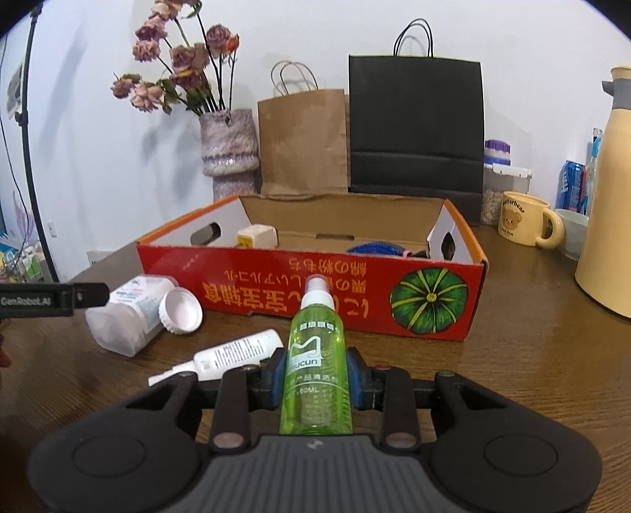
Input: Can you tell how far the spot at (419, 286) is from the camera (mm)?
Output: About 203 millimeters.
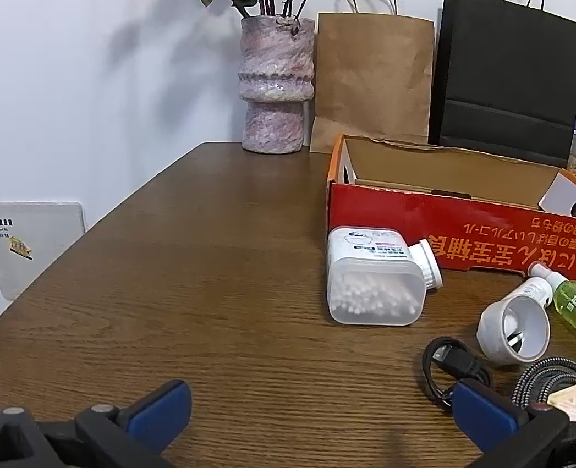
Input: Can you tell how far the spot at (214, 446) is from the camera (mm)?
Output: About 185 millimeters.
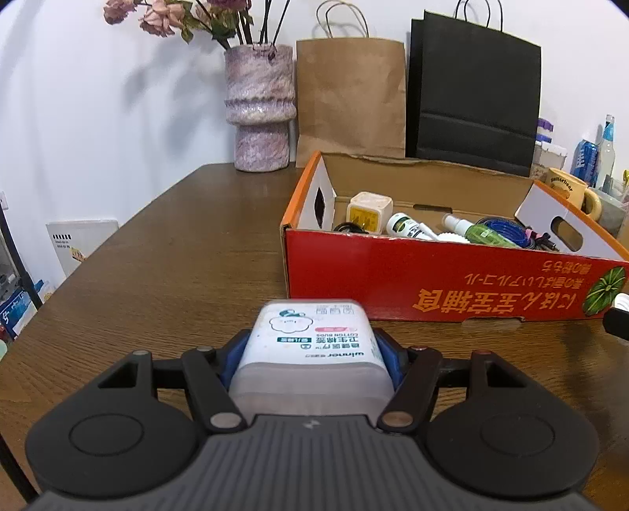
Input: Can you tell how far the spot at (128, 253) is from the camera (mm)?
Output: About 286 millimeters.
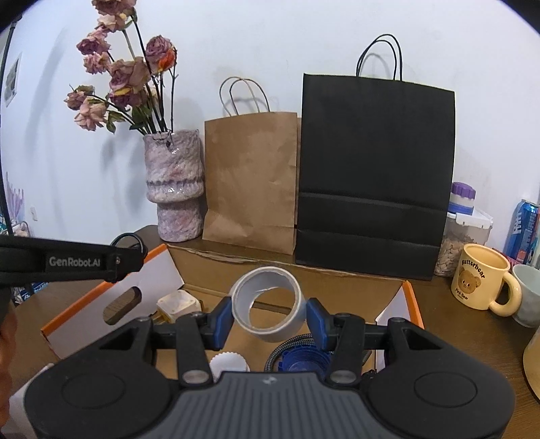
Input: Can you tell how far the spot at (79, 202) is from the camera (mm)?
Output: About 775 millimeters.
